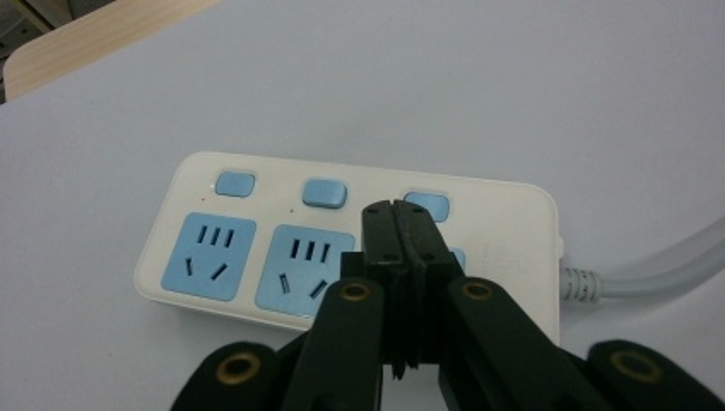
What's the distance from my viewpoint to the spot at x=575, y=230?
Depth: 6.6 in.
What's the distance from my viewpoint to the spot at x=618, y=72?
Depth: 7.8 in.
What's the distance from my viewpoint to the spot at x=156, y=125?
Depth: 8.9 in.
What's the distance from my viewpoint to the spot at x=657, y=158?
Depth: 6.9 in.
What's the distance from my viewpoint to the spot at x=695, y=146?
Depth: 6.9 in.
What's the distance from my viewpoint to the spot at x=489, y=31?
Depth: 8.7 in.
